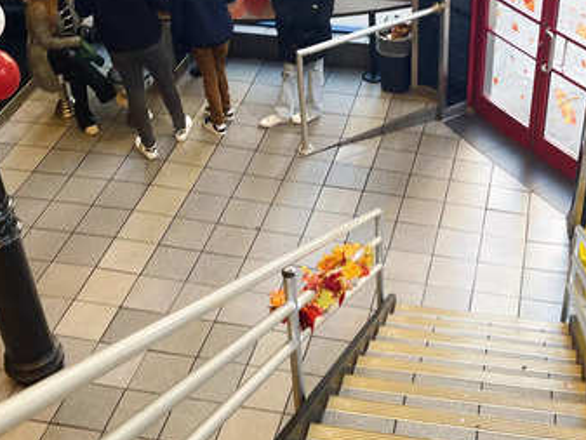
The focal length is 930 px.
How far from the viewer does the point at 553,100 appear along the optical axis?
6663 mm

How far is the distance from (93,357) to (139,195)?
487cm

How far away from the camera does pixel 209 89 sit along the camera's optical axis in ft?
23.4

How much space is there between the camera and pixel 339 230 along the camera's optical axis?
14.2ft

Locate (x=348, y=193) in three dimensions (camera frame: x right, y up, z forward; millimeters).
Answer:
(397, 185, 6551)

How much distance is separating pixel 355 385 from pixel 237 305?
1524 mm

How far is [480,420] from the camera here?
12.7ft

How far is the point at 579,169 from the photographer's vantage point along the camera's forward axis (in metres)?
5.84

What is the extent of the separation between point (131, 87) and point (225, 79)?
2.65 ft

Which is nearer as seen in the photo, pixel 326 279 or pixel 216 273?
pixel 326 279

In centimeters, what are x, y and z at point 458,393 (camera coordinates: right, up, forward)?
(76, -79, 420)

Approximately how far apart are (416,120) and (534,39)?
1162 mm

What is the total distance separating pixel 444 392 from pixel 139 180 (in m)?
3.32

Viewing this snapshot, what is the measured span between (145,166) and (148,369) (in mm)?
2122

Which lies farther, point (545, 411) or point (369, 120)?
point (369, 120)

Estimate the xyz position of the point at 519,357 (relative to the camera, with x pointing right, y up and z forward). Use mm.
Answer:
(1189, -724, 4802)

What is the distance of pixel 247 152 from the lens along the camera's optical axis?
7040 mm

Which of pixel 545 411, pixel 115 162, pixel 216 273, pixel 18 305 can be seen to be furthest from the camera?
pixel 115 162

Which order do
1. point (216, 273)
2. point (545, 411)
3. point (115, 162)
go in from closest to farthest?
point (545, 411)
point (216, 273)
point (115, 162)

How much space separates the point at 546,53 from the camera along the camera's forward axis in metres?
6.54

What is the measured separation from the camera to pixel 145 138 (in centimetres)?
698

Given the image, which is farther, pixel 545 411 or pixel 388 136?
pixel 388 136

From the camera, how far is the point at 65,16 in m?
6.87
